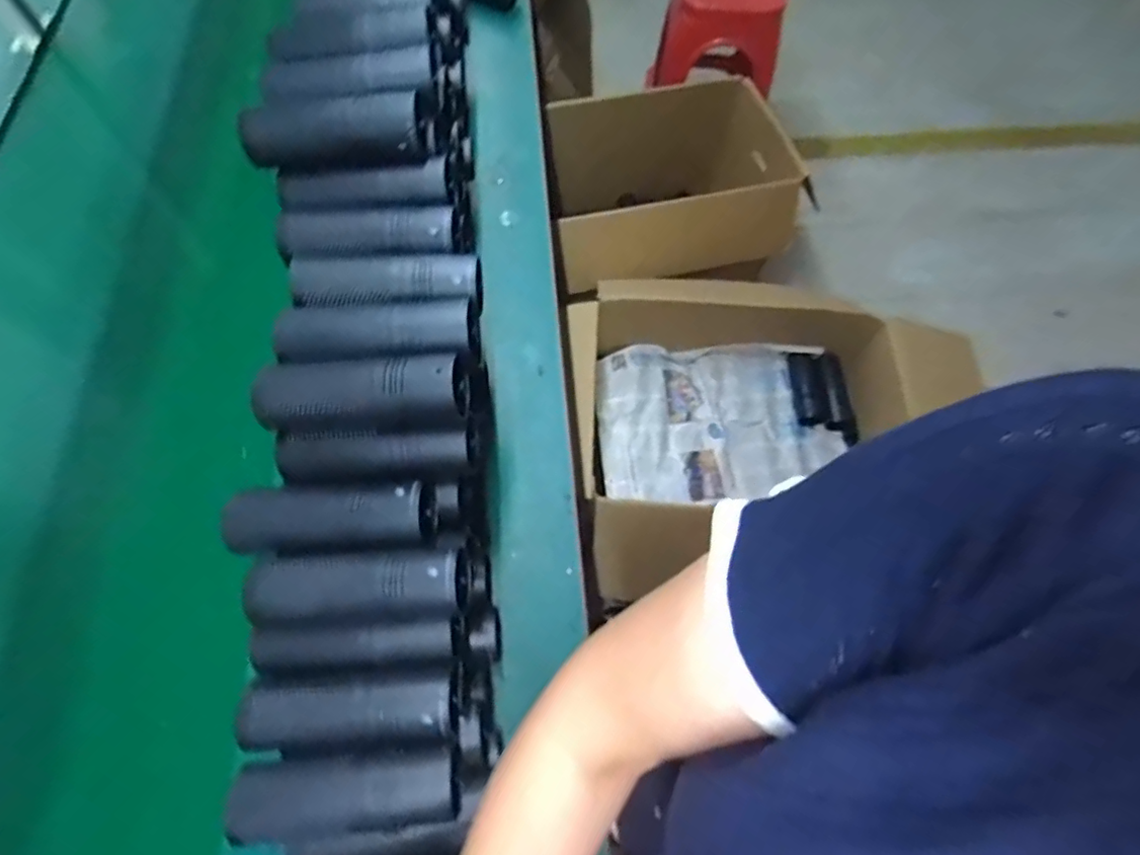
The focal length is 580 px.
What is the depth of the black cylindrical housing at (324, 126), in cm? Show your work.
Edge pixels: (241, 143), (431, 125)
Physical size ~ 17.8 cm
Apparent size = sqrt((431 - 241)**2 + (143 - 125)**2) = 191 px
Depth = focal length * physical size / apparent size = 580 * 17.8 / 191 = 54.1 cm
